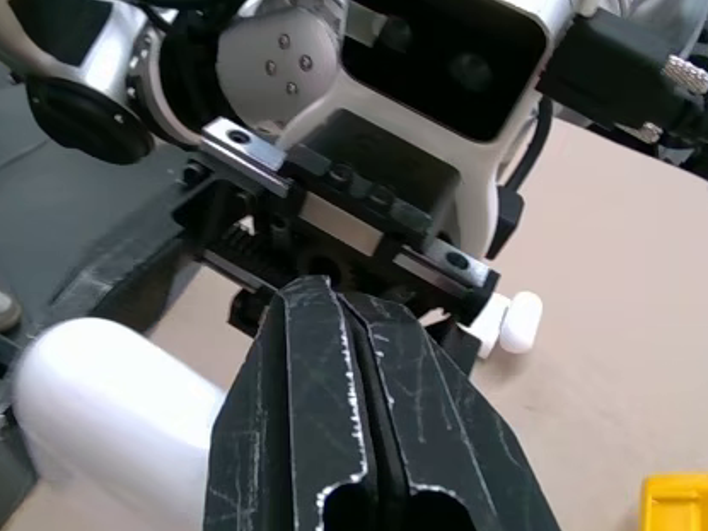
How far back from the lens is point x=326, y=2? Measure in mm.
241
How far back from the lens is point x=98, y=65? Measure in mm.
299
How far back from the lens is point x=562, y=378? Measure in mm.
422
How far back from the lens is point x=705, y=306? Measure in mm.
530
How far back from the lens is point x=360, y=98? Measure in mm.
158
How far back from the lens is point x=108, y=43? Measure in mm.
302
